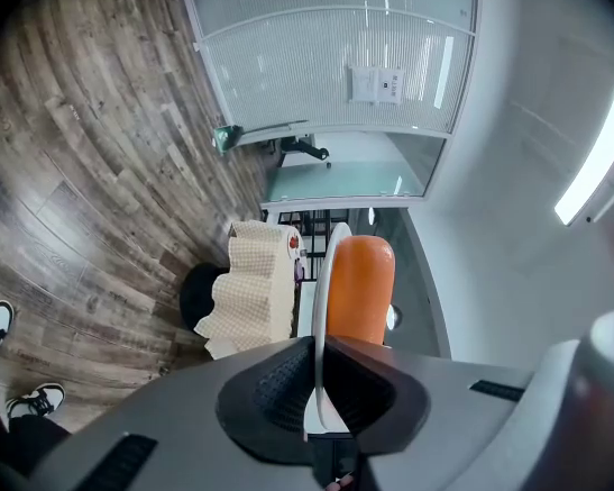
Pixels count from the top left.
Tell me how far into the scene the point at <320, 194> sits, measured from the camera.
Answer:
224cm
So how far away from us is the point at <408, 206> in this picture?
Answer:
213cm
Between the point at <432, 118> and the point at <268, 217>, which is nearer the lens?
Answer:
the point at <432, 118>
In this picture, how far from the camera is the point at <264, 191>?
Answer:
243cm
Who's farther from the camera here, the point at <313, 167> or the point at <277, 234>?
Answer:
the point at <313, 167>
